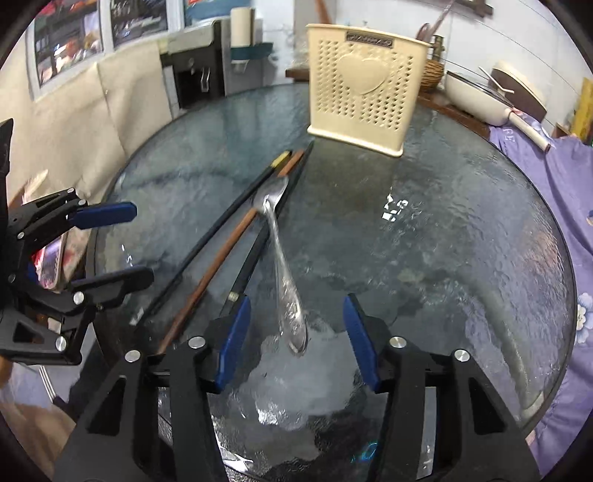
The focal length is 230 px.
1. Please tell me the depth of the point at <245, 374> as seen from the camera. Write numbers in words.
Four inches.
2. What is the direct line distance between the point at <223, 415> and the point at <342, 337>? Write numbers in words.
Three inches.
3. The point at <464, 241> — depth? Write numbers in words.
Seven inches.
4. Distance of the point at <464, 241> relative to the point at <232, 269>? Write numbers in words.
Eight inches.
